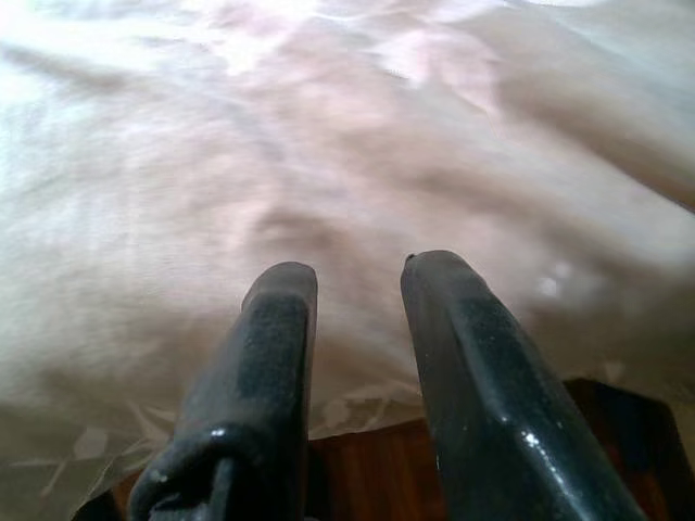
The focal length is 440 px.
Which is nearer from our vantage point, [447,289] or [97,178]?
[447,289]

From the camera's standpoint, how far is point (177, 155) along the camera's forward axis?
140 mm

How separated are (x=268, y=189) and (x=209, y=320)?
4.4cm

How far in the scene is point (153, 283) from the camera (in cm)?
12.9

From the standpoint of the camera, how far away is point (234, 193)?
0.453 feet

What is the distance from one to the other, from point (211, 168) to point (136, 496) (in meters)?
0.100

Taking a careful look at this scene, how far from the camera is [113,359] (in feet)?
0.431

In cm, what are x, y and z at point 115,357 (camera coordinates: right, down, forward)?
(-7.0, 3.1, 13.1)

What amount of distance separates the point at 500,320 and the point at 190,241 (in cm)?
9.8

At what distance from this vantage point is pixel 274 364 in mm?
60

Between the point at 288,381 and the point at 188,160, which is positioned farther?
the point at 188,160

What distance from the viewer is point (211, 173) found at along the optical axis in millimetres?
139

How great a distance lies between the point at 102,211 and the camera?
134 millimetres

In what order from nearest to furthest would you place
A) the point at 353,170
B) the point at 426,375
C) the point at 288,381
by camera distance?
1. the point at 288,381
2. the point at 426,375
3. the point at 353,170

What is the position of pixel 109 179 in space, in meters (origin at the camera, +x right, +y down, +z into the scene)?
(-0.075, -0.024, 0.138)

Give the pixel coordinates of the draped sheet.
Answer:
(325, 162)

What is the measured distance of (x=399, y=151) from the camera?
15.9 centimetres
